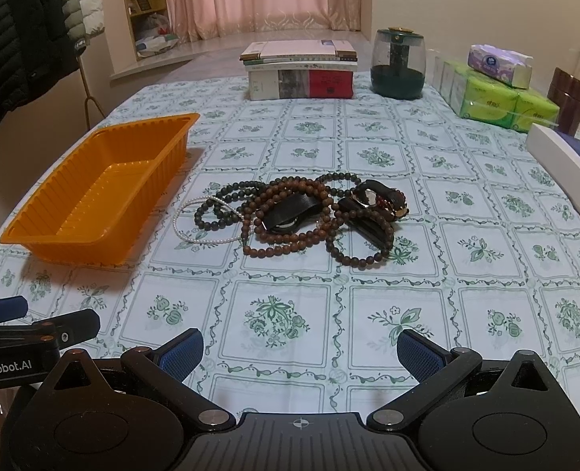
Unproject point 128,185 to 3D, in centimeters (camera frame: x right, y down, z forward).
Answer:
(-23.7, -7.7, 38.6)

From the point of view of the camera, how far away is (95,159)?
1.321 ft

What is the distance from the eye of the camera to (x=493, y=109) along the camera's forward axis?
0.469 meters

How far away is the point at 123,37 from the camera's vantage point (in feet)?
4.346

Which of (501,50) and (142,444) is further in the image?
(501,50)

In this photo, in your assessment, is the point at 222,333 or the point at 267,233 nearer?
the point at 222,333

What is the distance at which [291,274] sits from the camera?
26.0 cm

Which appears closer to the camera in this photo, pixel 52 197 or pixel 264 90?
pixel 52 197

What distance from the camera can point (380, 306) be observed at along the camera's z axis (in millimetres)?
228

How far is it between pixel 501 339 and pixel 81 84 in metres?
1.970

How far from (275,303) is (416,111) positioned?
46.3 centimetres

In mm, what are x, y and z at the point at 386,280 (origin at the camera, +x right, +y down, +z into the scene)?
(83, 39, 246)

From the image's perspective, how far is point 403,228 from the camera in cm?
29.2

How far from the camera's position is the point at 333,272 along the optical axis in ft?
0.850

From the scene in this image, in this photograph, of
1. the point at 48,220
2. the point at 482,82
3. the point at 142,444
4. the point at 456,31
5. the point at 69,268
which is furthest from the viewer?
the point at 456,31

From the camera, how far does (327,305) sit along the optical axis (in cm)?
23.5

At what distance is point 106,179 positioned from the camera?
406 millimetres

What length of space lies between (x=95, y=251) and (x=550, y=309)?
1.488ft

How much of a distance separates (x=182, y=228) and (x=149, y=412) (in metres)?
0.281

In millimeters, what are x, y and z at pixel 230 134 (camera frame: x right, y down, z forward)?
(-99, -168, 467)

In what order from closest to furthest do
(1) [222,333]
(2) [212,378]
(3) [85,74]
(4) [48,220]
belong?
(2) [212,378]
(1) [222,333]
(4) [48,220]
(3) [85,74]

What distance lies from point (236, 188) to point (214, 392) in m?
0.236

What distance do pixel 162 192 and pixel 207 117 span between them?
252mm
